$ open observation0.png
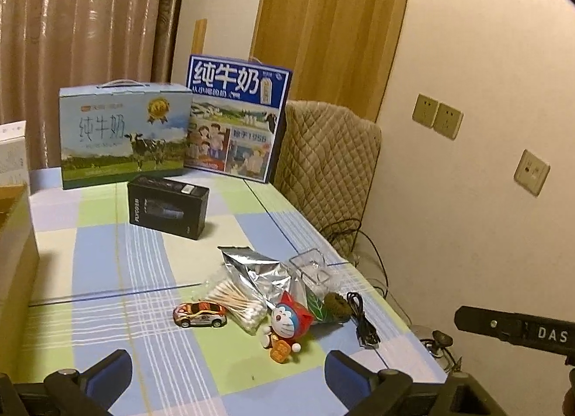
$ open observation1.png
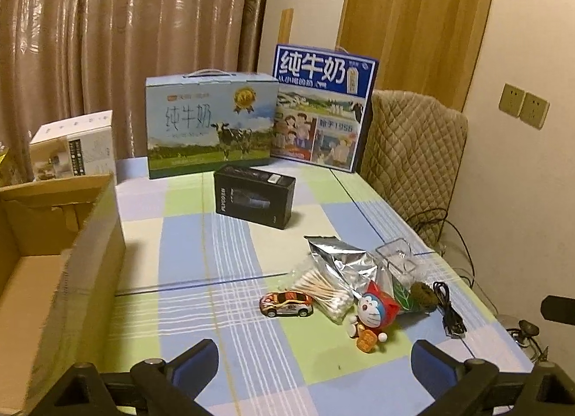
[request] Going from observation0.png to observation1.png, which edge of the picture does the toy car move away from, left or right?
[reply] Left.
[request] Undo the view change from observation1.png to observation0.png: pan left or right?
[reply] Left.
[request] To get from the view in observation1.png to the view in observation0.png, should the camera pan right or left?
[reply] Right.
